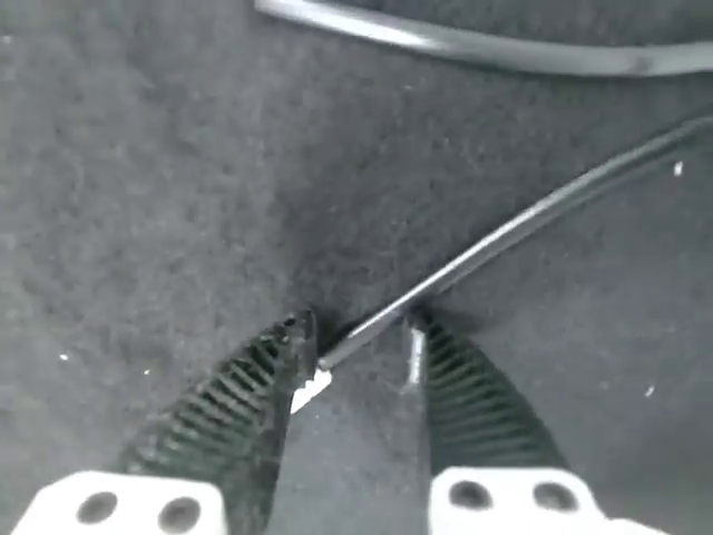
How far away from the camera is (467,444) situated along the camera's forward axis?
0.288 feet

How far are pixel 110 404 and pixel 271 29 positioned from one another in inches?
4.40

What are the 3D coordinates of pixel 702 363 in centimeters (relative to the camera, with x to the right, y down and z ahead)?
(9.1, 2.7, 13.0)

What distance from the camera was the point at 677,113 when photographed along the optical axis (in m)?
0.102

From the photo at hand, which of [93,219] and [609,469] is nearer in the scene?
[93,219]

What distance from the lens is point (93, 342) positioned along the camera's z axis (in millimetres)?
136

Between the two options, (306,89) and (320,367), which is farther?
(320,367)

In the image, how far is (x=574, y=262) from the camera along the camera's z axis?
11.9 centimetres

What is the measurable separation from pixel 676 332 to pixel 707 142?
0.159 ft

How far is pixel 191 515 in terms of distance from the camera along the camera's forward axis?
0.251 ft

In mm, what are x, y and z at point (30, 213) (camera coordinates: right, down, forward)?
(-75, -11, 119)

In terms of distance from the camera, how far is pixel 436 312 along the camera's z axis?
128 mm

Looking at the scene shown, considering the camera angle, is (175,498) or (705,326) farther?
(705,326)

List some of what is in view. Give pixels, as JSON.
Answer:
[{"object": "black cord", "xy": [535, 217]}]

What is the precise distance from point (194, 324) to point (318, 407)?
0.041 m

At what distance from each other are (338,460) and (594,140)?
0.363 ft

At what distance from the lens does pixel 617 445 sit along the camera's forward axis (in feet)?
0.476

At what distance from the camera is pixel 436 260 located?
120 millimetres
